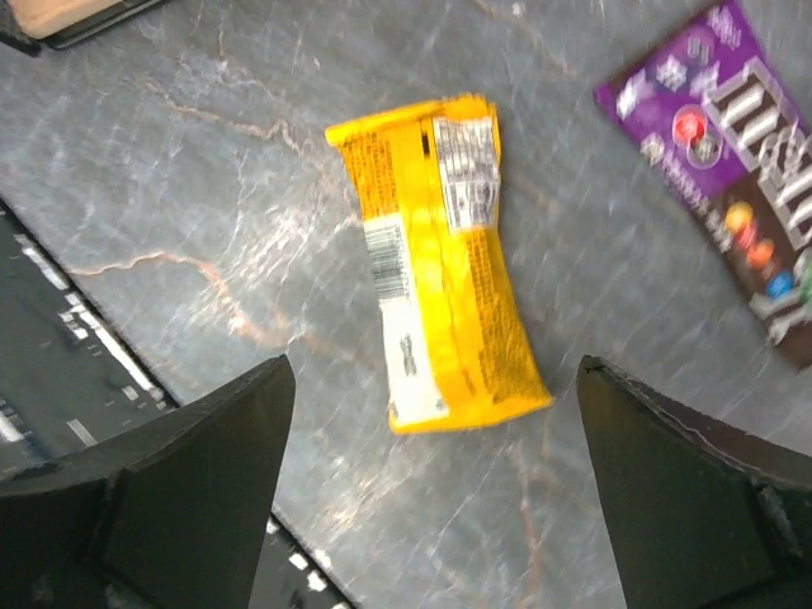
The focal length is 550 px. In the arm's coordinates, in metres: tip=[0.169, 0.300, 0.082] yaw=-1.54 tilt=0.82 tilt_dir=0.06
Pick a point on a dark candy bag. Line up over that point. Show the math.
Dark candy bag: pixel (698, 102)
Where the gripper would land: (440, 343)
Offset right in the picture ~ 0.093 m
Offset up in the picture ~ 0.086 m
Picture right, in the arm's axes = (cos(yaw), sin(yaw)) = (cos(-1.54), sin(-1.54)) = (0.031, -1.000)
Picture up, in the arm's axes = (-sin(yaw), cos(yaw)) = (1.000, 0.031)
Move = offset right * picture right + offset up * picture up = 0.093 * (0.031, -1.000) + 0.086 * (1.000, 0.031) = (0.089, -0.090) m
Target = tip + move = (0.169, 0.300) + (0.089, -0.090) = (0.258, 0.210) m
Distance to move = sqrt(0.089**2 + (-0.090)**2) = 0.127 m
Already lined up (within 0.02 m)? 0.127 >= 0.02, so no
